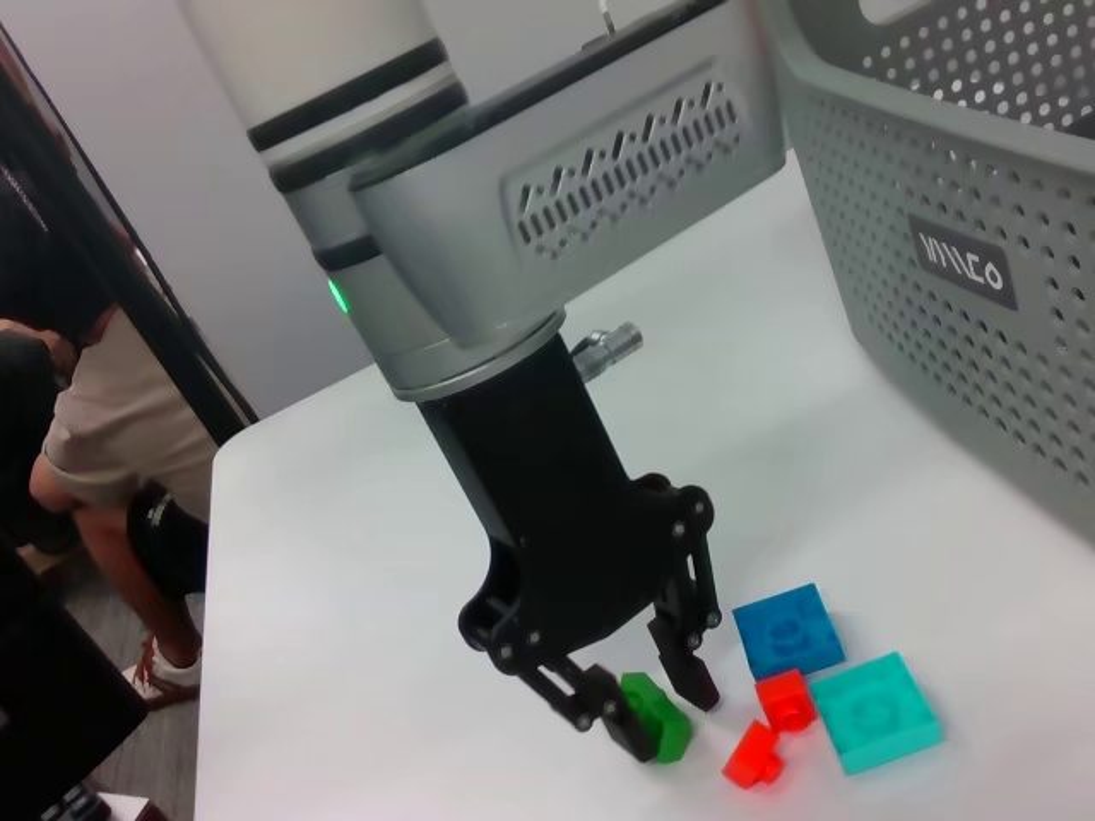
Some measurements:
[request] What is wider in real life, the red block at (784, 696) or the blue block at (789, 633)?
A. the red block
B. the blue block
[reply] B
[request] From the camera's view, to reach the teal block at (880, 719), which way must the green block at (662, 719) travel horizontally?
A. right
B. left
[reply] A
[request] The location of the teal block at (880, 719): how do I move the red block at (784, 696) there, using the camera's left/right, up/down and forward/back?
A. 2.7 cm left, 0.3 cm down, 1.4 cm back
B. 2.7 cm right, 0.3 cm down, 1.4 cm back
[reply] B
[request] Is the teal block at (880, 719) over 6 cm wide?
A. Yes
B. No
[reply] B
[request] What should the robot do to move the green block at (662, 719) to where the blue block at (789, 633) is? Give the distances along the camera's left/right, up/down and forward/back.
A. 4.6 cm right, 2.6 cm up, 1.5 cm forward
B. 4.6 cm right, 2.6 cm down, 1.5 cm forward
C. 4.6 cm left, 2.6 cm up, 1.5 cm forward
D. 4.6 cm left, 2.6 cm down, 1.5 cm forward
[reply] A
